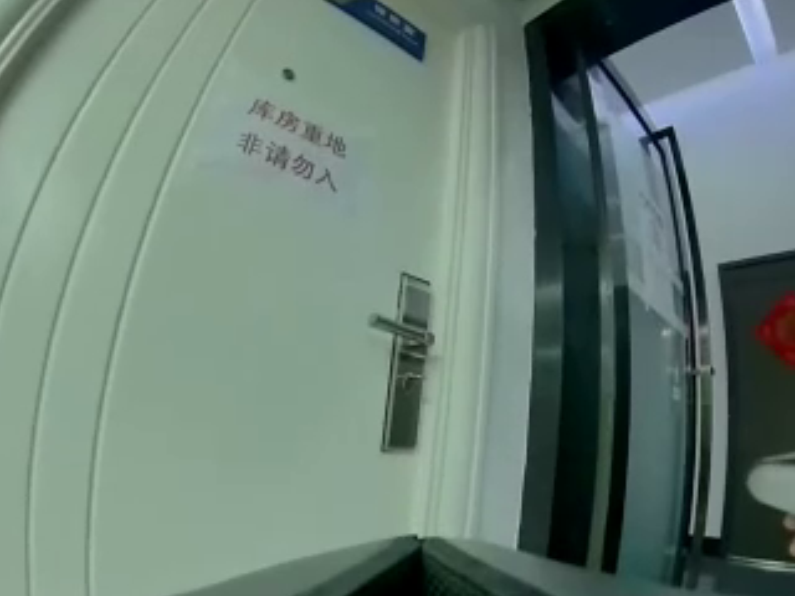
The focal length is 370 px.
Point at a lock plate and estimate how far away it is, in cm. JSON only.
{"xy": [406, 361], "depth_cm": 70.9}
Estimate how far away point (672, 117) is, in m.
3.834
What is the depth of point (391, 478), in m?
0.662
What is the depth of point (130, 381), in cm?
42.3
